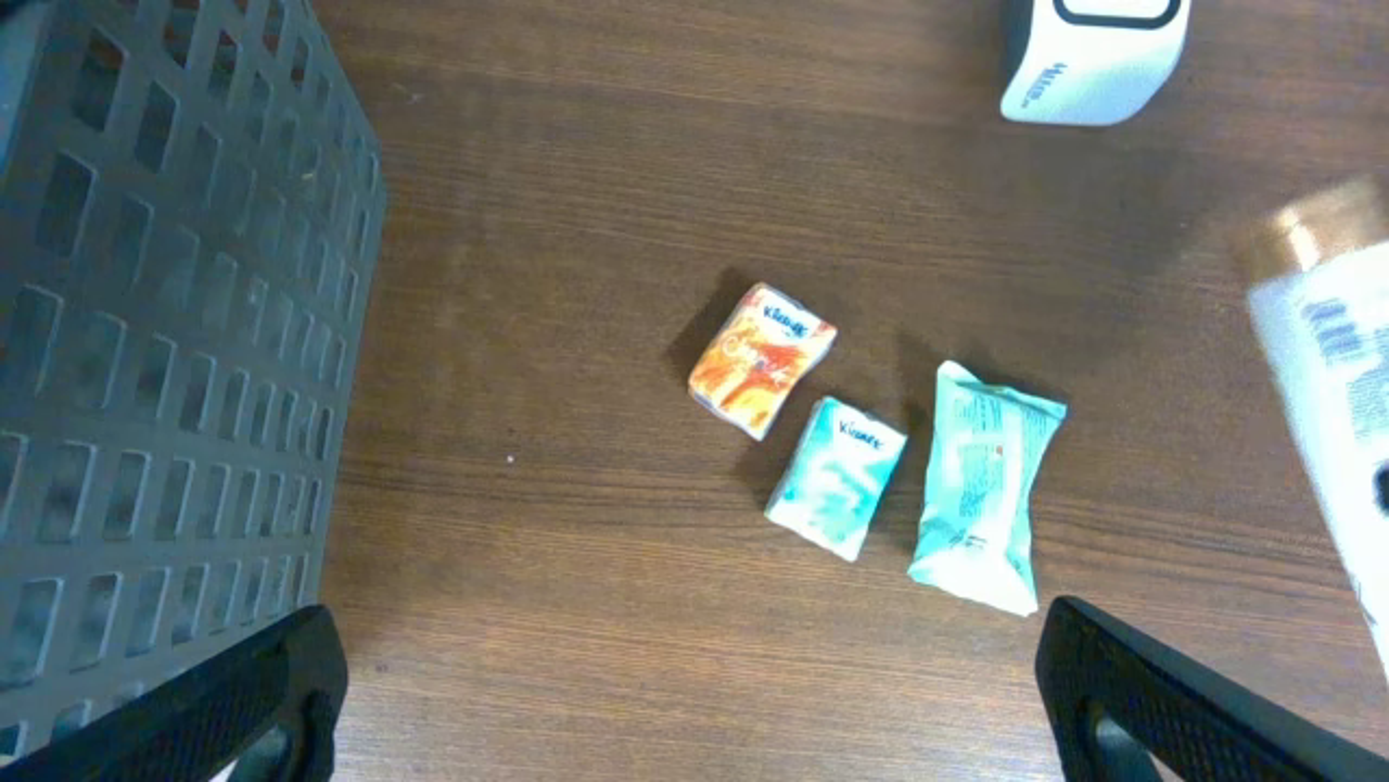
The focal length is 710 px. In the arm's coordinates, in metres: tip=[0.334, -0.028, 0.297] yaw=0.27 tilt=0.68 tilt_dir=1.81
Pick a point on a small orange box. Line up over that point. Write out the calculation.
Small orange box: at (769, 346)
Going straight down, the gripper lands at: (679, 574)
Gap right in the image ≈ 0.048 m
Gap up in the image ≈ 0.126 m
Image right, in the arm's axes = (cos(yaw), sin(yaw)) = (cos(0.27), sin(0.27)) = (0.964, 0.267)
Image up, in the arm's axes = (-sin(yaw), cos(yaw)) = (-0.267, 0.964)
Move = gap right · image right + gap up · image up = 0.048 · (0.964, 0.267) + 0.126 · (-0.267, 0.964) = (0.013, 0.134) m
New position = tip + move = (0.334, -0.028) + (0.013, 0.134) = (0.347, 0.106) m
Length of the move = √(0.013² + 0.134²) = 0.135 m
Lined up before moving (within 0.02 m)? 0.135 ≥ 0.02, so no
